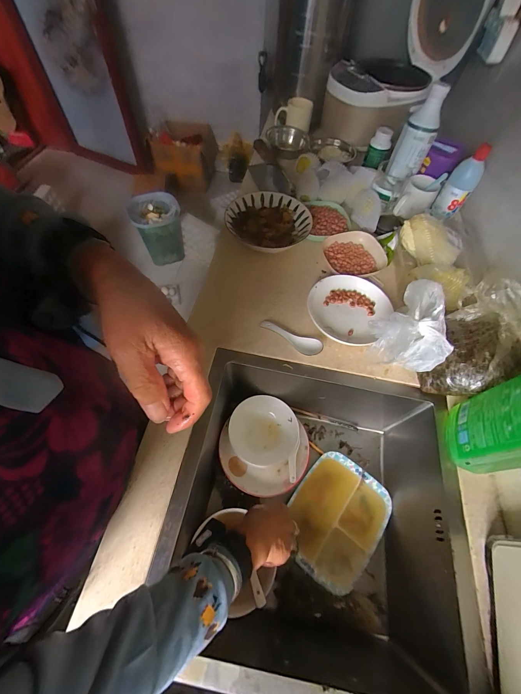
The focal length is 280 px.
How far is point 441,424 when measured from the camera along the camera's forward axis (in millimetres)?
516

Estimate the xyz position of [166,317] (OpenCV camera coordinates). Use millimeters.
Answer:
(-71, -22, 213)

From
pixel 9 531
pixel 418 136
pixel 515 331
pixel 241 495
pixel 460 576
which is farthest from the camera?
pixel 418 136

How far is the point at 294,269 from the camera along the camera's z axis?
0.68m

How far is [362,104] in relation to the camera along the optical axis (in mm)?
831

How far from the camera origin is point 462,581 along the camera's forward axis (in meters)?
0.40

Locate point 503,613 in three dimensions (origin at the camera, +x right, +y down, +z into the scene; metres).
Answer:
(0.312, 0.342, 0.355)

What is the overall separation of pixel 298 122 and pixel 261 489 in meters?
1.15

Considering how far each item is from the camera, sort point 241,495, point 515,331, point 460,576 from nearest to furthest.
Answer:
point 460,576 → point 515,331 → point 241,495

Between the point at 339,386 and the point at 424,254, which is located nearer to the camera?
the point at 339,386

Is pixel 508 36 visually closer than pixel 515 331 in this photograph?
No

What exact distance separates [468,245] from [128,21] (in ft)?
7.98

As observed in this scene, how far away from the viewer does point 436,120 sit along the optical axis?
66.4 centimetres

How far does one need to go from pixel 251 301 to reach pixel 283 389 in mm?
206

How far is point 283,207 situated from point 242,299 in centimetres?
29.8

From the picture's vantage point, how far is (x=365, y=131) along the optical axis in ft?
3.05

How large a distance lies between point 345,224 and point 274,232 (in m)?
0.20

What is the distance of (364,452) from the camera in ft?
2.21

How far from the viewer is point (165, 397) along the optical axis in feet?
0.70

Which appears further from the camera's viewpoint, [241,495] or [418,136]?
[418,136]

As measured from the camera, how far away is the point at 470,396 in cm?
47.4

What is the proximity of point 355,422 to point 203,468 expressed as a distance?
1.233 feet

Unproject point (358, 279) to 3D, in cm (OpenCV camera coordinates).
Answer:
(21.8, -15.0, 62.2)
